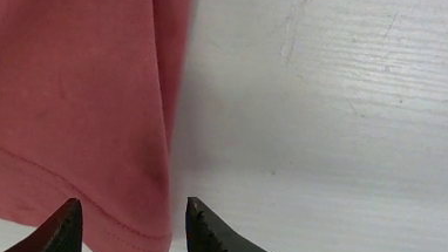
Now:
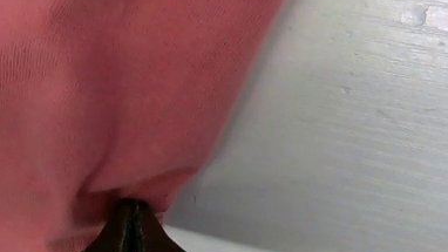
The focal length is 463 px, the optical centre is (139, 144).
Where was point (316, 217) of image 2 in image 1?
[186, 131]
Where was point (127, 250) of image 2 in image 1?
on the gripper
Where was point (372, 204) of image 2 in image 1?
[220, 114]
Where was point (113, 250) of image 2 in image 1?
on the gripper
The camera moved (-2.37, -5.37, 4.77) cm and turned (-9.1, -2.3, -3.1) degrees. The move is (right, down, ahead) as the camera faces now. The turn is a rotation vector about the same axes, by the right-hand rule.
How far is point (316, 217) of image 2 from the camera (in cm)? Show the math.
Same point in image 1: (186, 131)
Lens distortion: small
Corrected for the turn = (186, 131) rotated by (9.1, 2.3, 3.1) degrees = (209, 59)
Shift in y = 59 - 217 = -158 px
Pixels from centre = 59 - 144 = -85 px
Depth = (focal length × move down - pixels from centre × move ahead) / shift = (463 × (-5.37) - (-85) × 4.77) / (-158) = (-2486.31 - (-405.45)) / (-158) = -2080.86 / (-158) = 13.2 cm
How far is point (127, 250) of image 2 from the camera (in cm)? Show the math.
Same point in image 1: it moves with the camera, so can't triangulate
Depth by eye ≈ 10.7 cm
